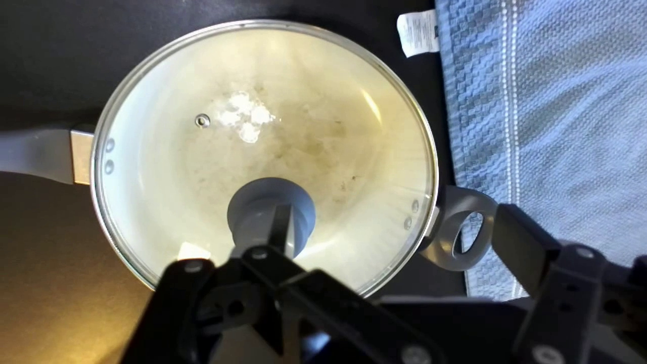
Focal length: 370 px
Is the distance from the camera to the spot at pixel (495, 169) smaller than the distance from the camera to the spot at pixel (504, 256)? no
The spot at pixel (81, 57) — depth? 0.301 m
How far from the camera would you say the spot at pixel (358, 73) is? 0.286 m
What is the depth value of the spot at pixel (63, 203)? 0.351 m
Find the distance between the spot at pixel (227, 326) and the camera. 0.114 m
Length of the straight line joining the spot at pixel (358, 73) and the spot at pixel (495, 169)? 0.188 m
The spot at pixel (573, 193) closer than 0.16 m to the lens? no
